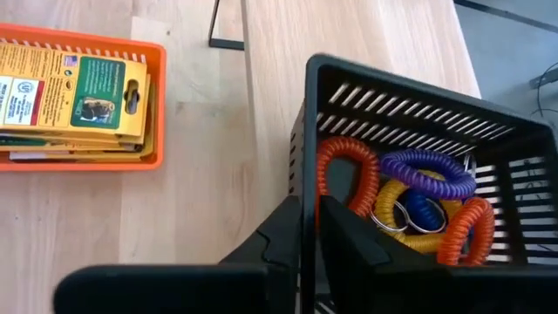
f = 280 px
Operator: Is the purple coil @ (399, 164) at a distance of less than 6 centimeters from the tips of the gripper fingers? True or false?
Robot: False
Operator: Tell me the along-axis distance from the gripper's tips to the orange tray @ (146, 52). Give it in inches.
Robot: 6.5 inches
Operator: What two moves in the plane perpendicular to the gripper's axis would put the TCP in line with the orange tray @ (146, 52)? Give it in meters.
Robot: 0.128 meters to the left / 0.057 meters up
